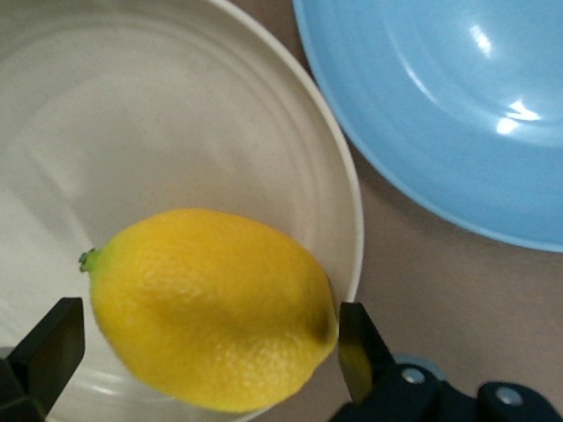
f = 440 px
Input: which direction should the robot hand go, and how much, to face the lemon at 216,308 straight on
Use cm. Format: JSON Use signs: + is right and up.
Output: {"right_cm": 0.3, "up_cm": 1.9}
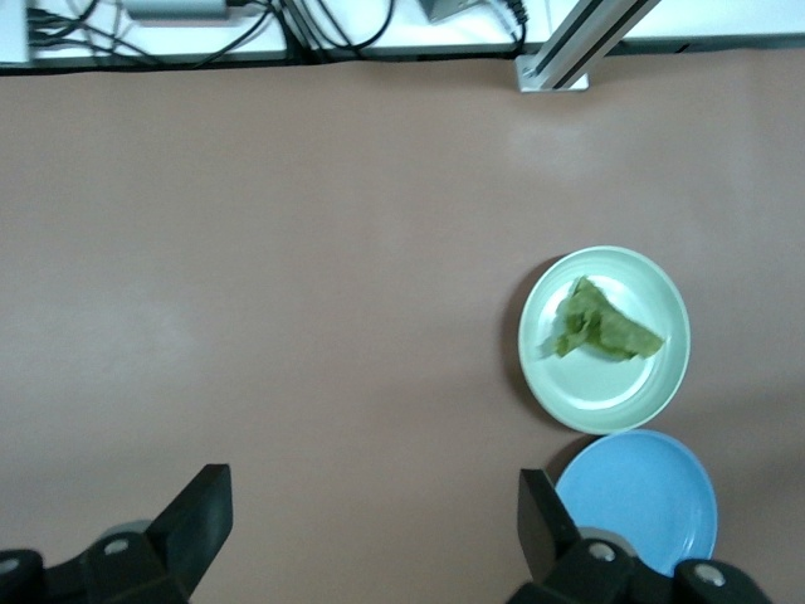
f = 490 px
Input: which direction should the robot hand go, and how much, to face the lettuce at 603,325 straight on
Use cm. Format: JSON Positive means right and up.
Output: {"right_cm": 21.2, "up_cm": 1.4}
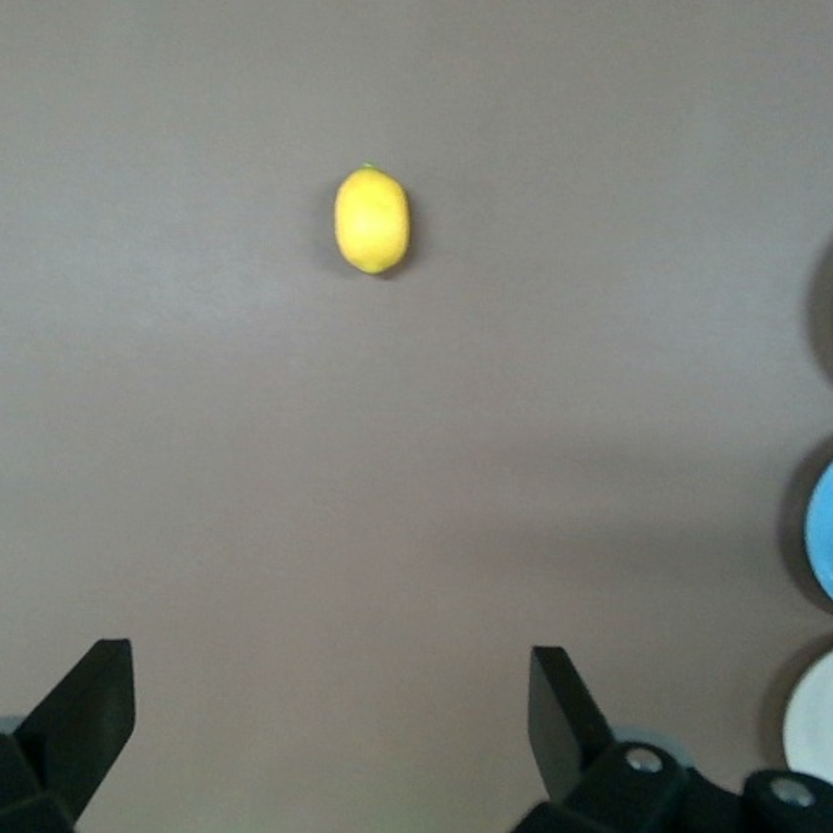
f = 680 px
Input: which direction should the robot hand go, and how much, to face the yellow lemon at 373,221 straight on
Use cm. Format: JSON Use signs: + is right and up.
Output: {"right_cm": 0.9, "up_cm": 19.4}
